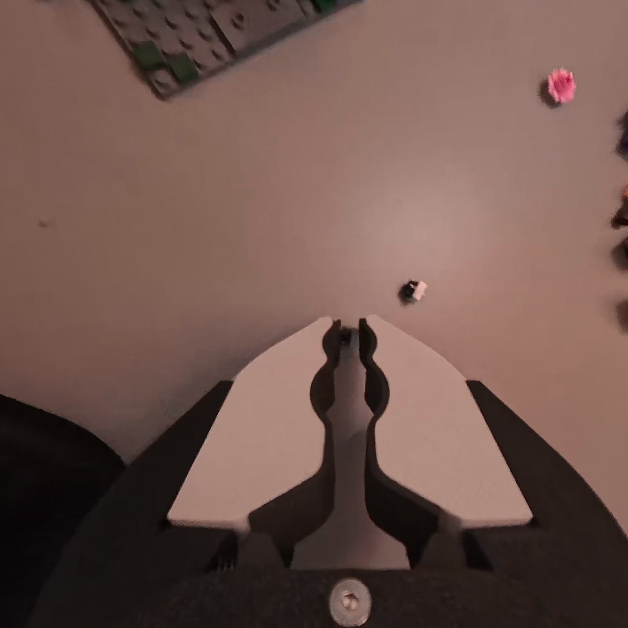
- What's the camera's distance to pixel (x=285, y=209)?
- 155 mm.
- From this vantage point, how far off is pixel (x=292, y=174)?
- 157 mm.
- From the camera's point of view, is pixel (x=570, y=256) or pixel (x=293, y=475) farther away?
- Pixel (x=570, y=256).
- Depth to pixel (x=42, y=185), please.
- 144 mm.
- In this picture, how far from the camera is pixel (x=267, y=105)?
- 158 mm.
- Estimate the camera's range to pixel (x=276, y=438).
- 78 mm.
